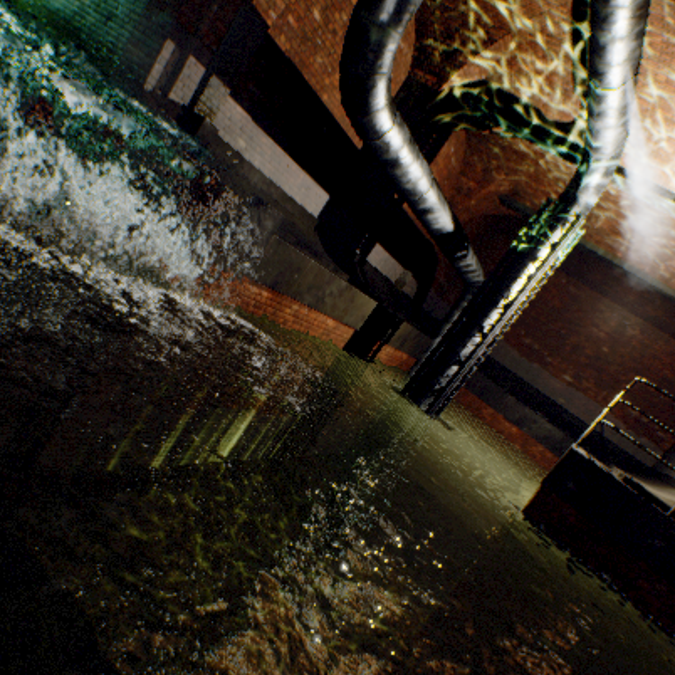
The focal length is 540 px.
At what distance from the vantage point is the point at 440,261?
19.1 meters

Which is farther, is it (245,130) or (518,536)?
(245,130)

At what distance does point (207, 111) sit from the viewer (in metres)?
8.39

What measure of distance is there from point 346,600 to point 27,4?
482 inches

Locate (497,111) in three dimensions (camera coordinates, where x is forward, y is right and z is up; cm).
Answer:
(1159, 314, 434)

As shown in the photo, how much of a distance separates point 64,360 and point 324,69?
677 cm

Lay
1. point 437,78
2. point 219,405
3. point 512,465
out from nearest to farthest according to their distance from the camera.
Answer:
point 219,405 < point 437,78 < point 512,465

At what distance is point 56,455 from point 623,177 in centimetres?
1049

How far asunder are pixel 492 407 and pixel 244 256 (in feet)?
42.0

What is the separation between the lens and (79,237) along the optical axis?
5632 millimetres

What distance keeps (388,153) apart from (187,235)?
10.7ft

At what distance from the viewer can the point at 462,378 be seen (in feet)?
37.3

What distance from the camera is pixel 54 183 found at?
5.15 metres

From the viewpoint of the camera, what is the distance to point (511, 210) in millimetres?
16734

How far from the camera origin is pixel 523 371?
65.4 ft

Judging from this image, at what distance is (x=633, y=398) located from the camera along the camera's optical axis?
1838cm

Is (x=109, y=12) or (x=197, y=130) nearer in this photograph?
(x=197, y=130)

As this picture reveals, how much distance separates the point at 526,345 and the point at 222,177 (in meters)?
15.4

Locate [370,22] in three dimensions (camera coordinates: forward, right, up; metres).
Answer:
(6.54, 0.34, 3.39)

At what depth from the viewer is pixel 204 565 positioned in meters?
8.35

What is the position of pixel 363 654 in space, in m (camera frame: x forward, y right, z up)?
(8.00, 0.42, -5.09)

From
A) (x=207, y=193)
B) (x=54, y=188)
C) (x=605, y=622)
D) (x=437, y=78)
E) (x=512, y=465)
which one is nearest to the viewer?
(x=54, y=188)
